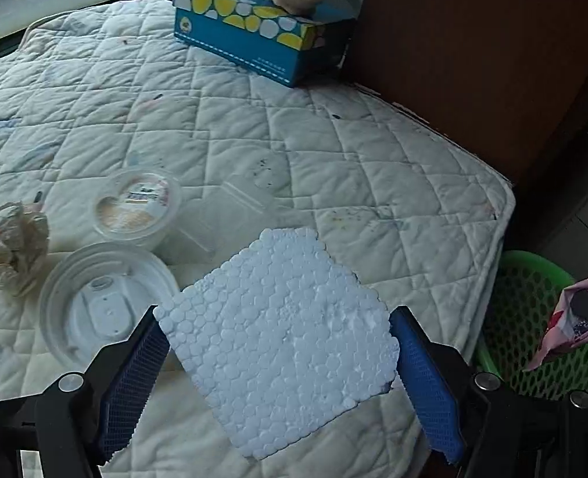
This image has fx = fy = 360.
What is the depth value of the crumpled plastic wad located at (13, 248)?
17.9 centimeters.

What is the depth value of the blue tissue box located at (264, 34)?
37.9 centimeters.

What is the depth value of the round tub located at (137, 207)?
22.8 centimeters.

What is the depth value of the white foam slab located at (277, 341)?
9.9 centimeters.

What is the depth value of the spot at (206, 455)?
17.3 centimeters.

What is the depth value of the quilted mattress located at (219, 113)?
36.1 centimeters.

Seen from the camera, which is farther off, the spot at (273, 78) or the spot at (390, 269)?
The spot at (273, 78).

